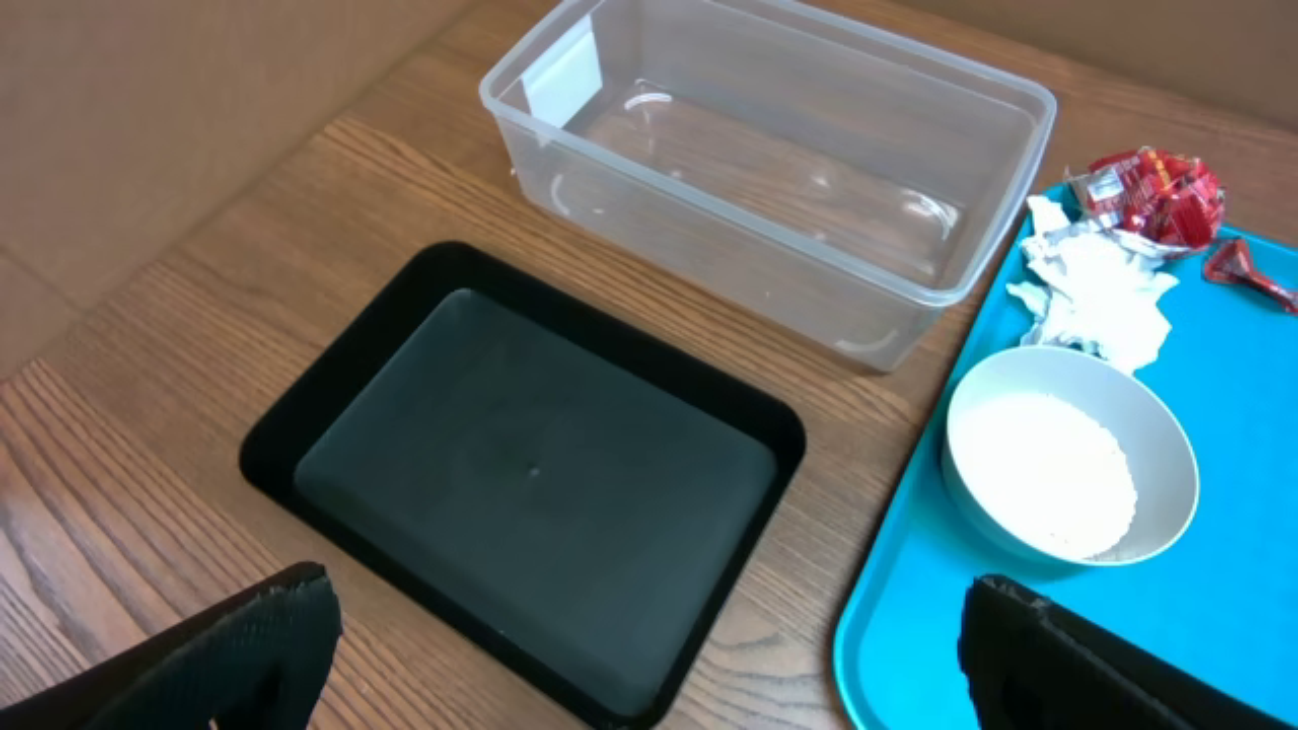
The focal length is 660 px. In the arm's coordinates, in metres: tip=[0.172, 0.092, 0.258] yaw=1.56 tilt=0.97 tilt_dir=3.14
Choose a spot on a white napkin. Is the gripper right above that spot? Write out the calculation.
White napkin: pixel (1092, 307)
Spot straight below the gripper: (654, 699)
Offset right in the picture: about 0.262 m
Offset up in the picture: about 0.209 m
Picture right, in the arm's axes = (cos(yaw), sin(yaw)) = (cos(1.56), sin(1.56)) = (0.011, 1.000)
Picture up, in the arm's axes = (-sin(yaw), cos(yaw)) = (-1.000, 0.011)
Move = offset right * picture right + offset up * picture up = 0.262 * (0.011, 1.000) + 0.209 * (-1.000, 0.011) = (-0.206, 0.264) m
Target = tip + move = (0.172, 0.092) + (-0.206, 0.264) = (-0.034, 0.356) m
Distance to move = sqrt((-0.206)^2 + 0.264^2) = 0.335 m
Lined up (within 0.02 m)? 0.335 >= 0.02, so no
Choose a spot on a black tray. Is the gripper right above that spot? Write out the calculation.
Black tray: pixel (542, 467)
Spot straight below the gripper: (654, 699)
Offset right in the picture: about -0.067 m
Offset up in the picture: about 0.122 m
Picture right, in the arm's axes = (cos(yaw), sin(yaw)) = (cos(1.56), sin(1.56)) = (0.011, 1.000)
Picture up, in the arm's axes = (-sin(yaw), cos(yaw)) = (-1.000, 0.011)
Move = offset right * picture right + offset up * picture up = -0.067 * (0.011, 1.000) + 0.122 * (-1.000, 0.011) = (-0.123, -0.066) m
Target = tip + move = (0.172, 0.092) + (-0.123, -0.066) = (0.049, 0.026) m
Distance to move = sqrt((-0.123)^2 + (-0.066)^2) = 0.140 m
Lined up (within 0.02 m)? 0.140 >= 0.02, so no
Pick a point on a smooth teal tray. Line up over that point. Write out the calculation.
Smooth teal tray: pixel (1201, 605)
Spot straight below the gripper: (654, 699)
Offset right in the picture: about 0.284 m
Offset up in the picture: about 0.043 m
Picture right, in the arm's axes = (cos(yaw), sin(yaw)) = (cos(1.56), sin(1.56)) = (0.011, 1.000)
Picture up, in the arm's axes = (-sin(yaw), cos(yaw)) = (-1.000, 0.011)
Move = offset right * picture right + offset up * picture up = 0.284 * (0.011, 1.000) + 0.043 * (-1.000, 0.011) = (-0.040, 0.284) m
Target = tip + move = (0.172, 0.092) + (-0.040, 0.284) = (0.132, 0.376) m
Distance to move = sqrt((-0.040)^2 + 0.284^2) = 0.287 m
Lined up already (within 0.02 m)? 0.287 >= 0.02, so no
